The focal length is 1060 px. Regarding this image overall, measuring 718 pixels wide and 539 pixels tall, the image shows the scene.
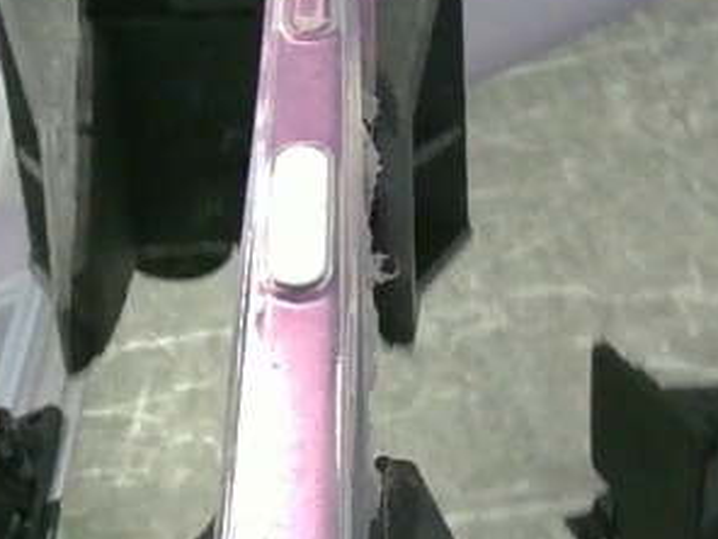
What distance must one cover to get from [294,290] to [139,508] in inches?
21.58

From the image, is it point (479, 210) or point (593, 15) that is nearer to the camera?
point (479, 210)

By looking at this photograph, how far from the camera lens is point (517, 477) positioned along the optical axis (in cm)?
49.5

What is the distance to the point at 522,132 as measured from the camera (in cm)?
69.2

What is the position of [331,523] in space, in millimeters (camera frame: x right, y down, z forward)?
(-2, 20, 81)

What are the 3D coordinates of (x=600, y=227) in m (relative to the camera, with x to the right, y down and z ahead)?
(0.136, -0.023, 0.592)

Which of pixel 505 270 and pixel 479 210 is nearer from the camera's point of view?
pixel 505 270

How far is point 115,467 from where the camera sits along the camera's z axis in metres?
0.651

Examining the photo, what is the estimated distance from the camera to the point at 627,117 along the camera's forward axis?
25.57 inches

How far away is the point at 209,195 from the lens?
9.19 inches

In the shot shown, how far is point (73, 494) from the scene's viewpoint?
2.140 feet

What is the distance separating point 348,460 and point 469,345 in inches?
19.47

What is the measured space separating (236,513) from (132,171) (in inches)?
6.22

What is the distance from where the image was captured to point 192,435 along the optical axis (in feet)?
2.082

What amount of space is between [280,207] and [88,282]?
0.075 m

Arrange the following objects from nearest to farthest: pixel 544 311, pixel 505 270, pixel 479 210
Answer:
pixel 544 311 → pixel 505 270 → pixel 479 210

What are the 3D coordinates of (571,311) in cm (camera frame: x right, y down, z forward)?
(11.3, 2.3, 55.6)

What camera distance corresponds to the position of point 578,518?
1.478 ft

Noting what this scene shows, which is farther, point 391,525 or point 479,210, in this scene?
point 479,210

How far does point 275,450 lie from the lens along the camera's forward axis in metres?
0.086

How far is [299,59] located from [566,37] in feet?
2.241

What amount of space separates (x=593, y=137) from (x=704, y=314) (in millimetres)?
176

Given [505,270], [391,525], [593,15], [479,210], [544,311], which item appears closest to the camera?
[391,525]
